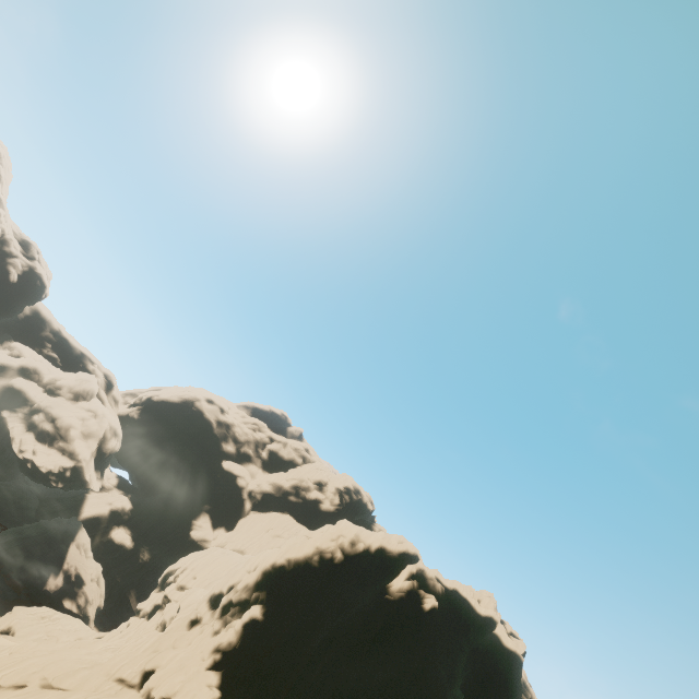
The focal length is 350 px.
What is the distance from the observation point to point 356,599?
33156 mm

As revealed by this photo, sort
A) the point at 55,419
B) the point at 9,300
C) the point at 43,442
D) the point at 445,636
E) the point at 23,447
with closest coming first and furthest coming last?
the point at 445,636 < the point at 9,300 < the point at 23,447 < the point at 43,442 < the point at 55,419

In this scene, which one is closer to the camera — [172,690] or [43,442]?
[172,690]

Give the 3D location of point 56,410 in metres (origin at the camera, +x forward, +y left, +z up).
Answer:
(73.12, 61.36, -12.68)

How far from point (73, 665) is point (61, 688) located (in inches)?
75.1

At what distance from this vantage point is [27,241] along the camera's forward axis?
6328cm

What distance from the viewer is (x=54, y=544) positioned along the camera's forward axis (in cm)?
6284

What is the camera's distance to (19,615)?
4172cm

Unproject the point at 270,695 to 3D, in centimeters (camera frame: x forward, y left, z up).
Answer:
(2897, 656, -2865)

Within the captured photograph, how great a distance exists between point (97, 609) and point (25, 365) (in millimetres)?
54409

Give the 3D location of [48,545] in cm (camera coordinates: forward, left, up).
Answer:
(6256, 5386, -3509)

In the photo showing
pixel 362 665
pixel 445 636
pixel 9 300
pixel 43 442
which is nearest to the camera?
pixel 362 665

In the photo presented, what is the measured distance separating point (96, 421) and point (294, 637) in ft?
234

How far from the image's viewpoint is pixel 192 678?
2747 cm

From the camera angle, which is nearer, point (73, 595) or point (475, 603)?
point (475, 603)

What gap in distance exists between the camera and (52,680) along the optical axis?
26547mm

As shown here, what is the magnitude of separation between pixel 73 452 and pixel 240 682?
61.6 meters

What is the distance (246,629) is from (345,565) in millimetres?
9805

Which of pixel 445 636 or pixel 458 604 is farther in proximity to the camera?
pixel 458 604

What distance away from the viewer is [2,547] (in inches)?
2336

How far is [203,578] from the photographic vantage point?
46.2m

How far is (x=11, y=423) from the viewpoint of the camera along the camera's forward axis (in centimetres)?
6775

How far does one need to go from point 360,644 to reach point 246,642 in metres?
9.75
